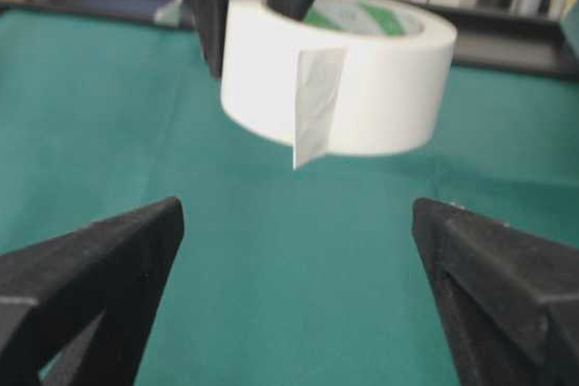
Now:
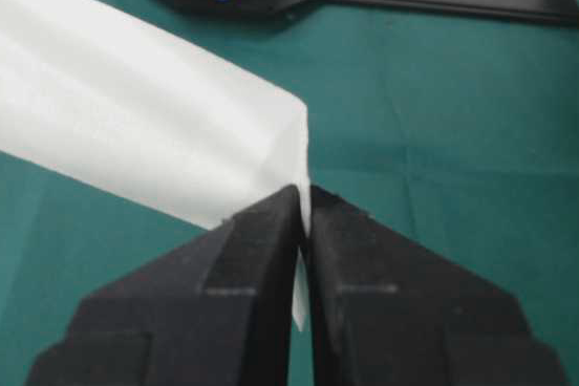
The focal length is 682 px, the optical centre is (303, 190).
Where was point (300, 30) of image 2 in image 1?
hidden
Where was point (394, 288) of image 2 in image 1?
on the gripper
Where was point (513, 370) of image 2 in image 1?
on the gripper
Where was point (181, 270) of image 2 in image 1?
on the gripper
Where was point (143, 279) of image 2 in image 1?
on the gripper
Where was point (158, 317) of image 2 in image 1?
on the gripper
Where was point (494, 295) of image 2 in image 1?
on the gripper
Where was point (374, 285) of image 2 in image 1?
on the gripper
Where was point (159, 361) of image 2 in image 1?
on the gripper
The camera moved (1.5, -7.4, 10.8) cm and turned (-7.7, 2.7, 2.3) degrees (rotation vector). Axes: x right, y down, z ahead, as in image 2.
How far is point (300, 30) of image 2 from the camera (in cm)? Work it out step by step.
Same point in image 1: hidden, so can't triangulate
Depth ~ 52.4 cm
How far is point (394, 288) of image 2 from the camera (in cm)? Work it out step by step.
Same point in image 1: it moves with the camera, so can't triangulate
Depth ~ 9.3 cm
